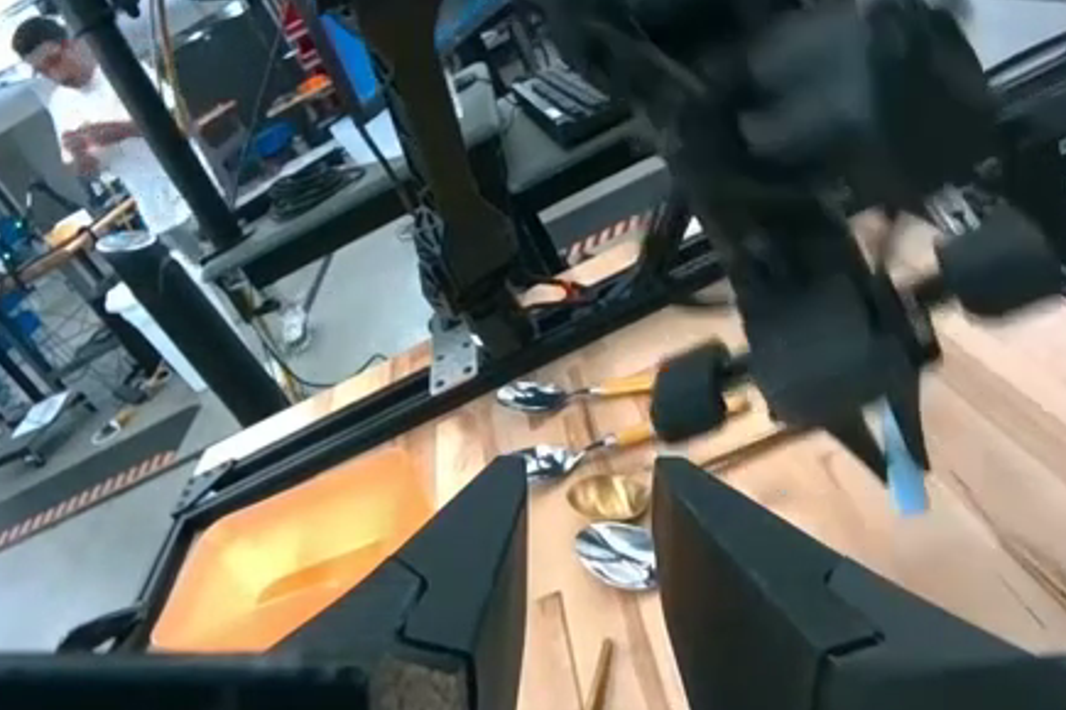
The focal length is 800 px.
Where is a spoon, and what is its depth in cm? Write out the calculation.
Position in the image: (618, 559)
Edges: (616, 522), (616, 586)
Span in pixels = 586 - 522 = 64 px
Real span ≈ 3.8 cm
Depth = focal length × real span / span in pixels = 800 × 3.8 / 64 = 47.5 cm
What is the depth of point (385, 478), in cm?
59.7
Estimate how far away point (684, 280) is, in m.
0.71
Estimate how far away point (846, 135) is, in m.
0.27
